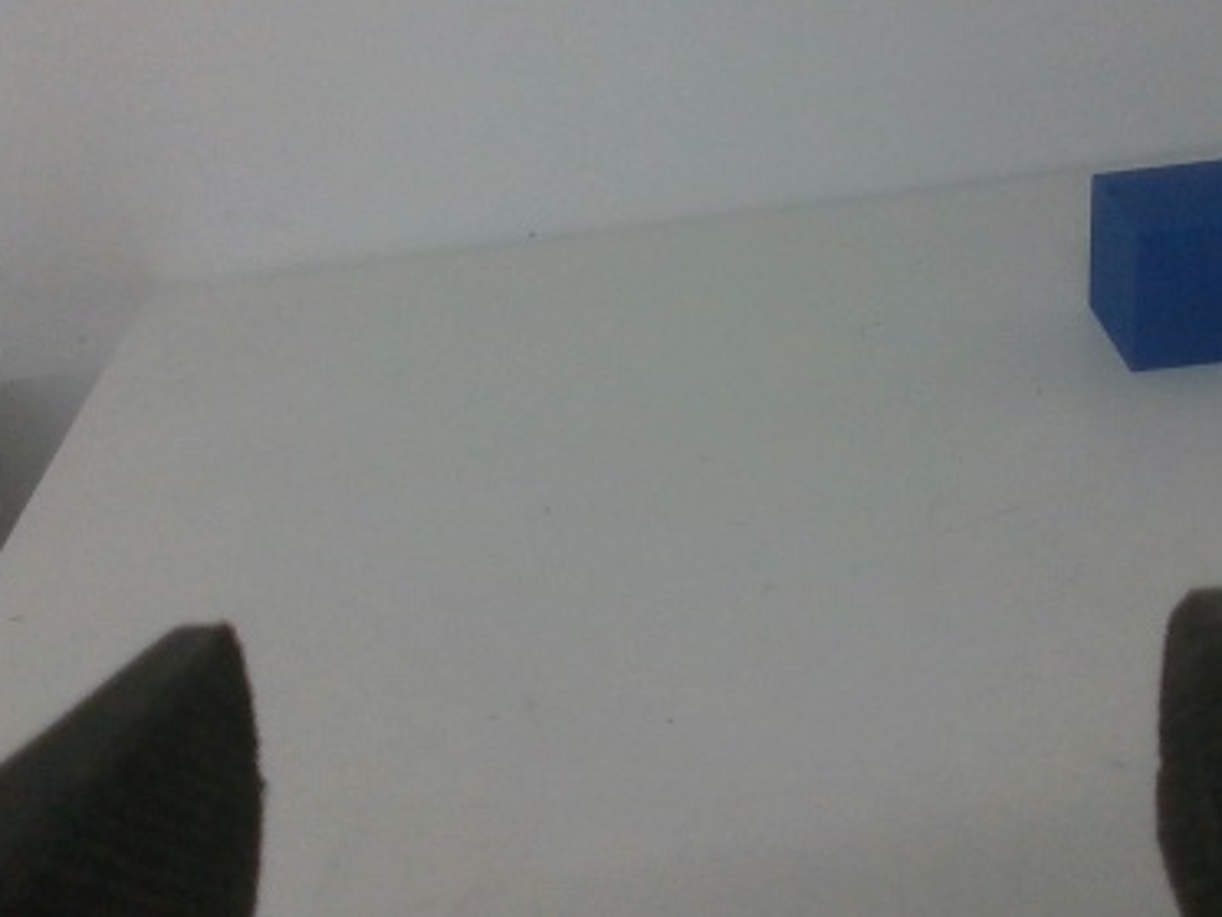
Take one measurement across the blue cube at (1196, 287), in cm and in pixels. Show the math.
Physical size: about 6.8 cm
Edges: (1184, 167), (1204, 363)
Size in the image = sqrt((1204 - 1184)^2 + (363 - 167)^2) = 197 px
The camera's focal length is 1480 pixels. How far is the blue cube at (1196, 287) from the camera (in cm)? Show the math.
Depth = focal length * physical size / size in the image = 1480 * 6.8 / 197 = 51.1 cm
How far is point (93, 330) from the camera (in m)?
0.68
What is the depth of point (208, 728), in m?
0.11
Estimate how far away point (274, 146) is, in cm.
63.9
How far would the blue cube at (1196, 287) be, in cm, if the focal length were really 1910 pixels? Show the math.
Depth = focal length * physical size / size in the image = 1910 * 6.8 / 197 = 65.9 cm
